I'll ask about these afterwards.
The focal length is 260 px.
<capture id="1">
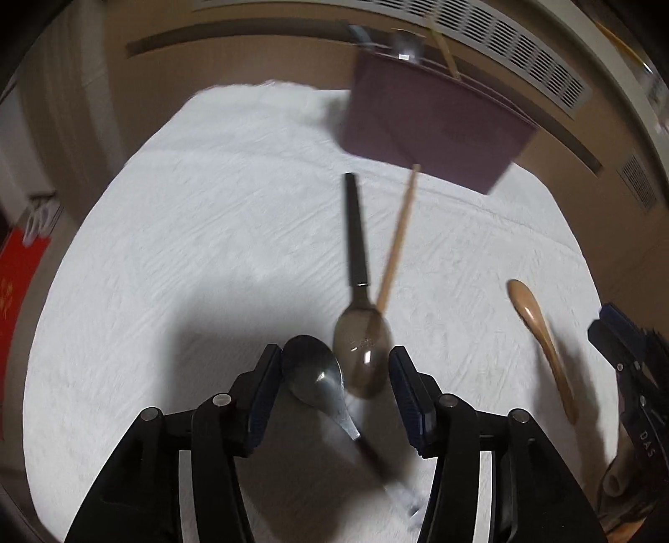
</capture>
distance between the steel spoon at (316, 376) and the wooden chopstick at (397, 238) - 11 centimetres
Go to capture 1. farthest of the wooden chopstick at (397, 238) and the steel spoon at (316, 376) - the wooden chopstick
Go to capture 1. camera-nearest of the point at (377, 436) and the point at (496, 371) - the point at (377, 436)
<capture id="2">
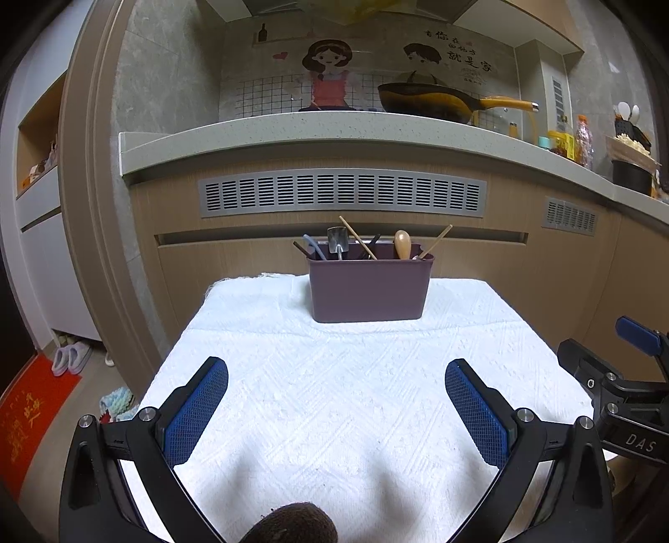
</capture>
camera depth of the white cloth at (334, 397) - 27 centimetres
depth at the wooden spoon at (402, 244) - 41 centimetres
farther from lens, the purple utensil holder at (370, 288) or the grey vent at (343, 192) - the grey vent
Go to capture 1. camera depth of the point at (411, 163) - 22 centimetres
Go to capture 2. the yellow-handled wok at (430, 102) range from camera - 53 centimetres
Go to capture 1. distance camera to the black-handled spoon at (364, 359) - 12 centimetres
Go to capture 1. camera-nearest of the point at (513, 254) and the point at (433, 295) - the point at (433, 295)
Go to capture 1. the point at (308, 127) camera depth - 23 centimetres
